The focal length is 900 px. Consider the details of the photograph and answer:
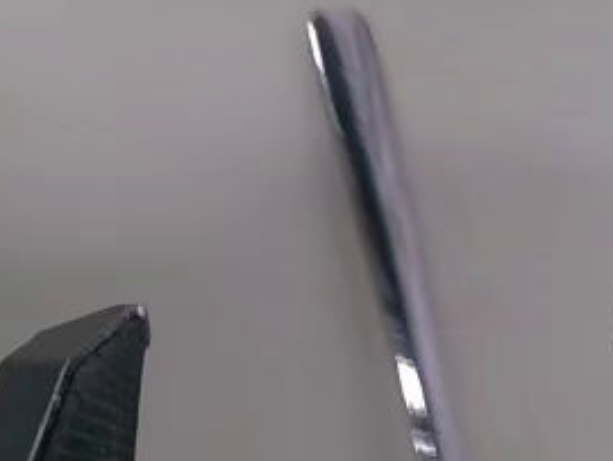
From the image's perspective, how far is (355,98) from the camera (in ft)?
0.57

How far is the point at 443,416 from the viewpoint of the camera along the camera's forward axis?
0.453 feet

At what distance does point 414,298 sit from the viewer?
0.15m

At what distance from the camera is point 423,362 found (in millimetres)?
143

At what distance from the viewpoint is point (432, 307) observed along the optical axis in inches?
5.89

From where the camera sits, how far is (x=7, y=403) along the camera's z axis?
0.07m

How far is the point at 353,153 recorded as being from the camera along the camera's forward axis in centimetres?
16.7

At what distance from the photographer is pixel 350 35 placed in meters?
0.18

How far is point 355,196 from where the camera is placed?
161 mm
